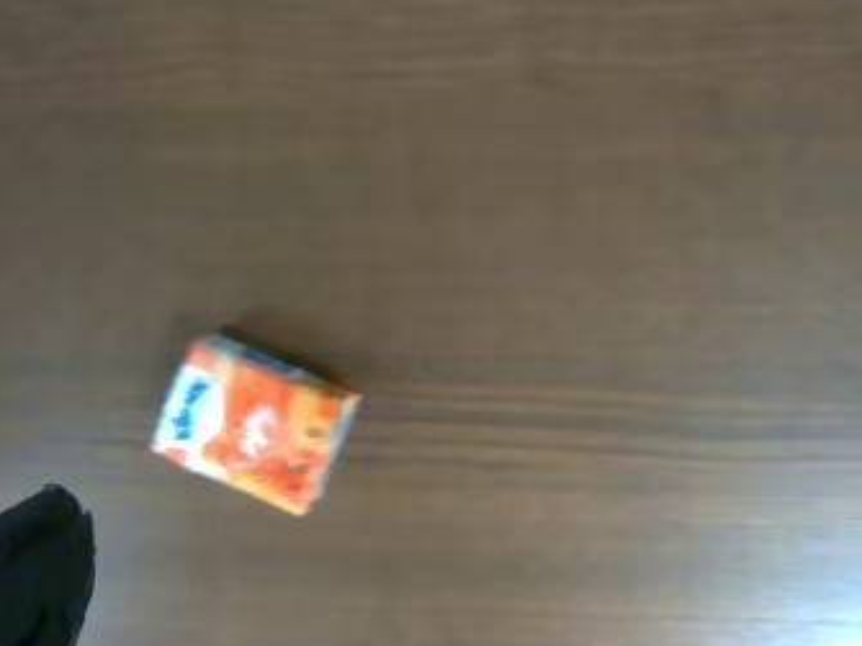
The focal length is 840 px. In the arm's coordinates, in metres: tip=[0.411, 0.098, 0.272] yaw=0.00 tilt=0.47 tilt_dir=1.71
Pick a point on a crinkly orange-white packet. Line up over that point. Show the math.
Crinkly orange-white packet: at (256, 418)
Going straight down, the gripper lands at: (535, 335)
Offset right in the image ≈ -0.118 m
Offset up in the image ≈ -0.034 m
Image right, in the arm's axes = (cos(yaw), sin(yaw)) = (cos(0.00), sin(0.00)) = (1.000, 0.000)
Image up, in the arm's axes = (-sin(yaw), cos(yaw)) = (0.000, 1.000)
Move = offset right × image right + offset up × image up = -0.118 × (1.000, 0.000) + (-0.034) × (0.000, 1.000) = (-0.118, -0.034) m
Target = tip + move = (0.411, 0.098) + (-0.118, -0.034) = (0.293, 0.064) m
Distance to move = √((-0.118)² + (-0.034)²) = 0.123 m
Already lined up (within 0.02 m)? 0.123 ≥ 0.02, so no
